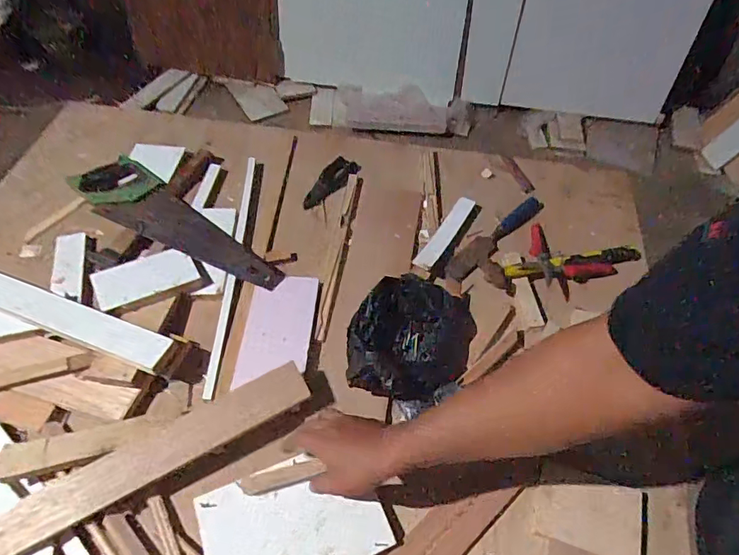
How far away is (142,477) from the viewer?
58.5cm

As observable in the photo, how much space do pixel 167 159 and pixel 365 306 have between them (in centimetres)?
51.3

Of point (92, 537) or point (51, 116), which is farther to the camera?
point (51, 116)

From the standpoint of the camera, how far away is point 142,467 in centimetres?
59.2

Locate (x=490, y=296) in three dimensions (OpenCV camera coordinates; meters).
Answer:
(0.199, 0.031, 0.791)

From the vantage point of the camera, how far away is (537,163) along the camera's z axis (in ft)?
3.079

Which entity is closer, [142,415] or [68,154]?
[142,415]

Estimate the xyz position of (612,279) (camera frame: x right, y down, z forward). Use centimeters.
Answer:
(41.2, 0.3, 81.2)

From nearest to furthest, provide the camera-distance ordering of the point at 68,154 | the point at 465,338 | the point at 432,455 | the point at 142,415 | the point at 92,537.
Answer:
1. the point at 432,455
2. the point at 92,537
3. the point at 142,415
4. the point at 465,338
5. the point at 68,154

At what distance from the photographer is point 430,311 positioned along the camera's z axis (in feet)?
2.455

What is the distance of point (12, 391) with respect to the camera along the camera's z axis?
668 millimetres

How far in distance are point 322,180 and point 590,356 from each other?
62.7 cm

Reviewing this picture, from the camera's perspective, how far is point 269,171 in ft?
3.488

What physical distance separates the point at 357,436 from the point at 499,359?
30.4 cm

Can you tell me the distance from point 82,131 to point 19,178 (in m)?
0.148

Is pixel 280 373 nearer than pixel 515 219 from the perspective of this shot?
Yes

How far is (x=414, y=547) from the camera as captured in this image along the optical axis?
59.2 centimetres

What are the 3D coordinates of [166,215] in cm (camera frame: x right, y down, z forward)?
(-34.4, -10.5, 83.1)

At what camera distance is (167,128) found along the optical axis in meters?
1.014

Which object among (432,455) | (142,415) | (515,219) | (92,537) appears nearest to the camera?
(432,455)

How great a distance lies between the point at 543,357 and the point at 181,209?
0.665 meters

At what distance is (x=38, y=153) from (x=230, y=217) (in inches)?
17.75

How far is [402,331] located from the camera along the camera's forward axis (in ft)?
2.348
